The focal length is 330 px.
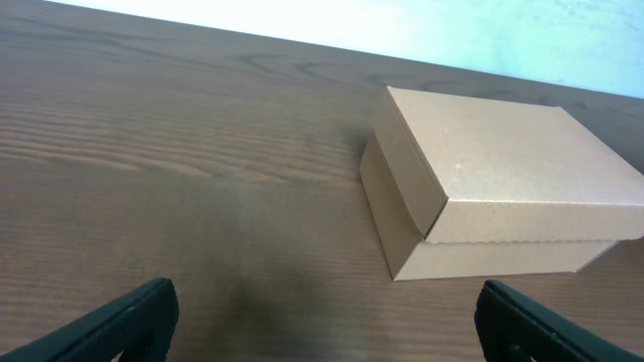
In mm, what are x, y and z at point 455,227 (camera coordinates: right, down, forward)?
(85, 30, 211)

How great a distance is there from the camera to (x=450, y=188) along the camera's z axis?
0.200 meters

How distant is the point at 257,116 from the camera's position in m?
0.390

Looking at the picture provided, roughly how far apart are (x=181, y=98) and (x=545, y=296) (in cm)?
42.8

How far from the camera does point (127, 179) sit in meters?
0.286

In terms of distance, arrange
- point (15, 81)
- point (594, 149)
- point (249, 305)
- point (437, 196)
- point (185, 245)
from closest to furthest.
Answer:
point (437, 196) < point (249, 305) < point (185, 245) < point (594, 149) < point (15, 81)

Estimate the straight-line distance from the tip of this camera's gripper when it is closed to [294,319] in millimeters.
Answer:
148

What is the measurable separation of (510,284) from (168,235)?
0.958 ft

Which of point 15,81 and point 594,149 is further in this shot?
point 15,81

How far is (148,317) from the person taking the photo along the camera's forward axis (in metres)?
0.081

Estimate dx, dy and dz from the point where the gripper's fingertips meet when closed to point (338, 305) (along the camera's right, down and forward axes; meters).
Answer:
(0.011, 0.058, 0.147)

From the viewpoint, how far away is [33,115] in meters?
0.319

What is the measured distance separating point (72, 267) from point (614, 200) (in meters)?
0.379

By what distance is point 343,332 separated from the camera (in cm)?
22.8

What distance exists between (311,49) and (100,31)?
31.3 centimetres

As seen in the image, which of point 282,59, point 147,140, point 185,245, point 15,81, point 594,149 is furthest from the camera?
point 282,59

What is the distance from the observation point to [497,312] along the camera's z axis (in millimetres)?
85

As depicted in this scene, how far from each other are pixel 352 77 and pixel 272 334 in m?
0.404

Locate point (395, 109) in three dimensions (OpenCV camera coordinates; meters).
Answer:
(0.058, -0.059, 0.264)

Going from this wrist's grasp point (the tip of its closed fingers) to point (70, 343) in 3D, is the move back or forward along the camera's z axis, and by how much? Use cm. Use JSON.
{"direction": "back", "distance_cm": 3.7}

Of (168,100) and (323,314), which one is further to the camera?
(168,100)

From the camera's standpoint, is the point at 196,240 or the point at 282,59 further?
the point at 282,59

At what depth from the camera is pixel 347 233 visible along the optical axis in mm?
291

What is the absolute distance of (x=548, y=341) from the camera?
2.59 inches

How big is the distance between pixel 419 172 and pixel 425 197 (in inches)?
0.74

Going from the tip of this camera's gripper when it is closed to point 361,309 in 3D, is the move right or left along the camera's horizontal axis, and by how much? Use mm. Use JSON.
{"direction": "right", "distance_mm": 29}

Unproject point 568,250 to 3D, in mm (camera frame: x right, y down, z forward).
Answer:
(204, 58, 270)
